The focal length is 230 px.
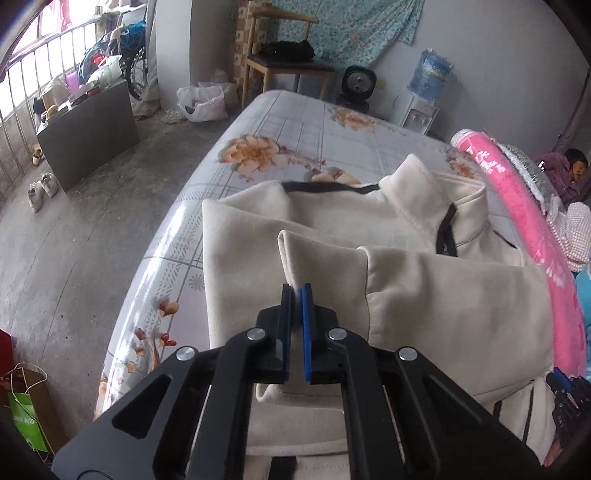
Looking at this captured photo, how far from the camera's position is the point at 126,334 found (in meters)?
0.13

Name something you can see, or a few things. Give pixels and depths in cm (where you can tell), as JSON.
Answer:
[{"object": "dark cabinet", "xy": [92, 125]}, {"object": "cream zip jacket", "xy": [443, 295], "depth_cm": 15.4}, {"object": "wooden chair", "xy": [288, 66], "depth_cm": 87.5}, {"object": "water dispenser", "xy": [429, 81]}, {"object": "paper bag", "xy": [30, 414]}]

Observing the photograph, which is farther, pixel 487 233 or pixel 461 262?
pixel 487 233

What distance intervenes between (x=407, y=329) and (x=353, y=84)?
5.494 feet

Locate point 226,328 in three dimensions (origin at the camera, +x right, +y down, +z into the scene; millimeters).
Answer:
(-45, 60, 133)

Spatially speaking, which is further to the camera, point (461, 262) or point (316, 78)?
point (316, 78)

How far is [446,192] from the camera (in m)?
0.22

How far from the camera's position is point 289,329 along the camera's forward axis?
3.39 inches

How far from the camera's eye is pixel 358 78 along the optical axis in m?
1.28

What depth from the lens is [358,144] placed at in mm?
344

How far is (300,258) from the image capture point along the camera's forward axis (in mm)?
140

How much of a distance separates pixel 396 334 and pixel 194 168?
3.334ft

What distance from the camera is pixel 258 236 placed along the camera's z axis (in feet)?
0.58

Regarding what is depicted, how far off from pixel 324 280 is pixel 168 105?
165.7 cm

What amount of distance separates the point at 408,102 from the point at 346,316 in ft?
5.88

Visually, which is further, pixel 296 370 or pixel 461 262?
pixel 461 262

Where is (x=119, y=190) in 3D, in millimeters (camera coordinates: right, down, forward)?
(-798, -201, 778)

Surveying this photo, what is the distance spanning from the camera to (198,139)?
105.6 centimetres
